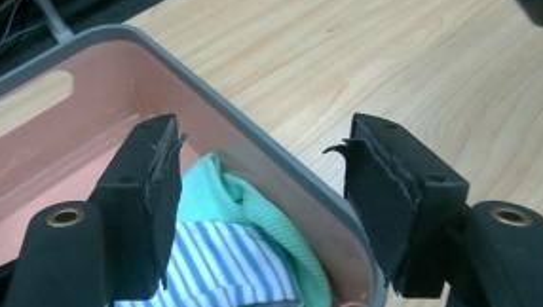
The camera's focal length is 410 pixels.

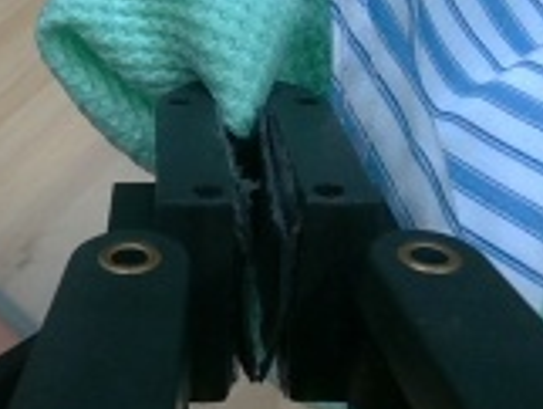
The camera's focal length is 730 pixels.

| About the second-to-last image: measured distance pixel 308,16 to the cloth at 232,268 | 11.2 in. |
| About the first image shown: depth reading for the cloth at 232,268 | 9.2 in. |
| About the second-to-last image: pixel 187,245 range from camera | 9.6 in. |
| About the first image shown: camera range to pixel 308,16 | 16.6 in. |
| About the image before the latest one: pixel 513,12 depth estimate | 15.4 in. |
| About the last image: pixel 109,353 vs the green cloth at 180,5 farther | The green cloth at 180,5. |
